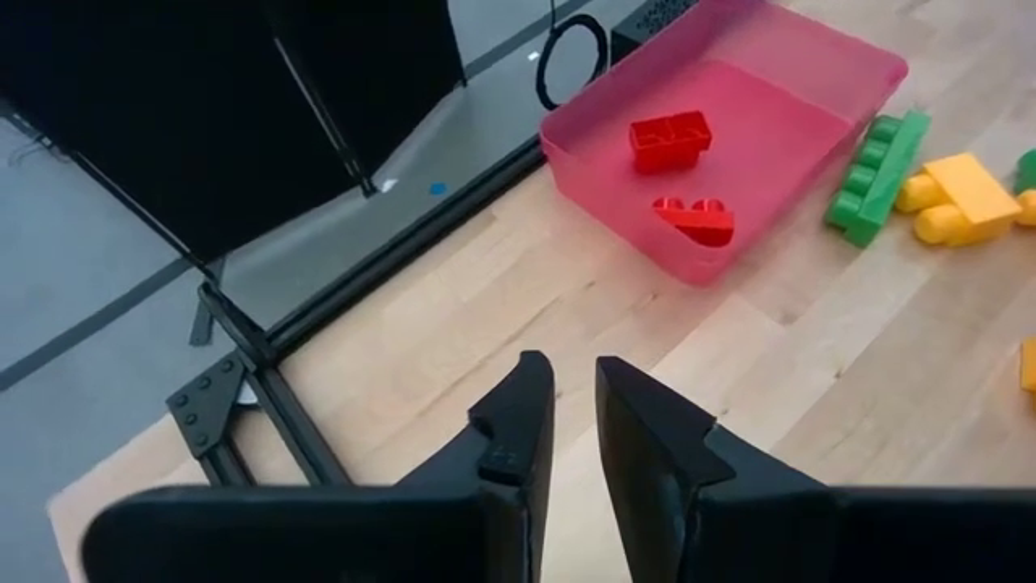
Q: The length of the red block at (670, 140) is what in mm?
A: roughly 66 mm
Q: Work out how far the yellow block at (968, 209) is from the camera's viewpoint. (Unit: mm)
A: roughly 377 mm
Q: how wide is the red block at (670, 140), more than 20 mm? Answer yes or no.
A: yes
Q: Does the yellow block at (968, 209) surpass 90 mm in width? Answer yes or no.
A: no
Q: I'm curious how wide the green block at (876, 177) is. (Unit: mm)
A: roughly 40 mm
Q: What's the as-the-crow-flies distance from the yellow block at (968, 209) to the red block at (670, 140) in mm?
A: roughly 222 mm
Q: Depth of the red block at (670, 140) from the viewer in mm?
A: roughly 448 mm
